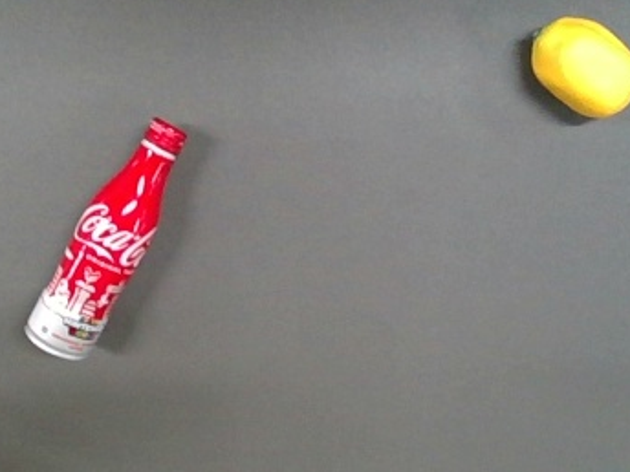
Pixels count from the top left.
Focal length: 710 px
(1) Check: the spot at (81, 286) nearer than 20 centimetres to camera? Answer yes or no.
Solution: no
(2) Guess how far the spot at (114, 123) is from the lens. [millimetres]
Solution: 523 millimetres
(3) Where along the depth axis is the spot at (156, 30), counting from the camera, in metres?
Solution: 0.516 metres
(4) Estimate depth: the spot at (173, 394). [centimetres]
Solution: 55.6 centimetres
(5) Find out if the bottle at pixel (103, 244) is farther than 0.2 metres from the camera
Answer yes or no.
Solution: yes
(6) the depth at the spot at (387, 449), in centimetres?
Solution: 57.7 centimetres
